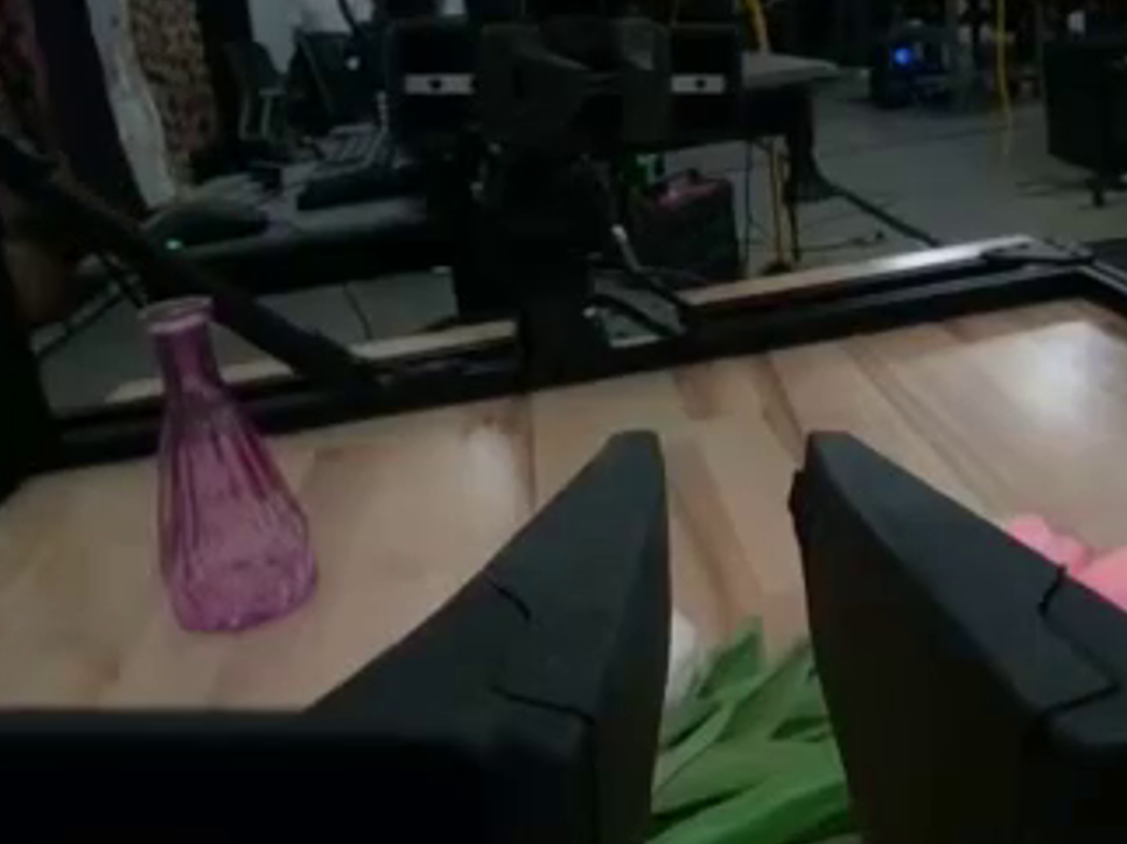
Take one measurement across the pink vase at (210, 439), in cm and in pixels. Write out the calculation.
Real span ≈ 14.7 cm
Opposite edges: (180, 302), (251, 624)
Apparent span = √((251 - 180)² + (624 - 302)²) = 330 px
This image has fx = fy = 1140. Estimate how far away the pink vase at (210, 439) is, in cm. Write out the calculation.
Depth = focal length · real span / apparent span = 1140 · 14.7 / 330 = 50.8 cm
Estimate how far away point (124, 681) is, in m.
0.477
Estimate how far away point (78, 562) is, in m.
0.591
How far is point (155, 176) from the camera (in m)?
5.068
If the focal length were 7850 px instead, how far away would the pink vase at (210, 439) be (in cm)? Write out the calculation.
Depth = focal length · real span / apparent span = 7850 · 14.7 / 330 = 349.7 cm
